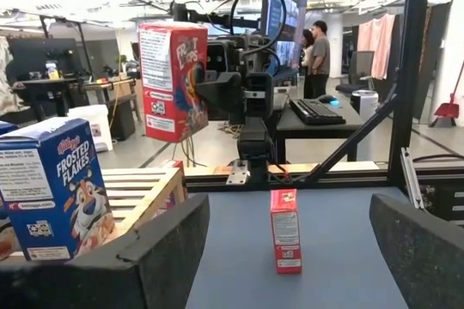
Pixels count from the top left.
If a marble started at the blue cereal box @ (42, 155) and rolled straight toward the right edge of the photo, would it cross the photo's centre line? yes
If the right half of the photo were blacked out, could you still see the blue cereal box @ (42, 155)? yes
